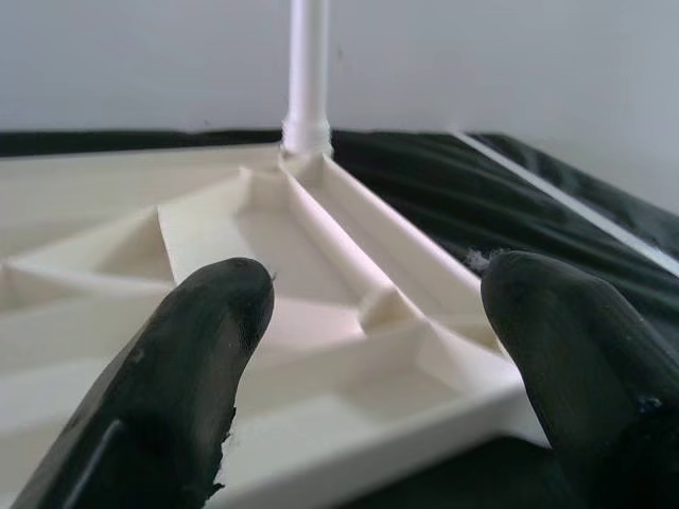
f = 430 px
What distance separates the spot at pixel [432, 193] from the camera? ~433 mm.
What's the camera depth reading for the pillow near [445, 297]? Not in frame.
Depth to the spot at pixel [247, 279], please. ~89 mm.
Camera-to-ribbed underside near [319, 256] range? ~317 mm.
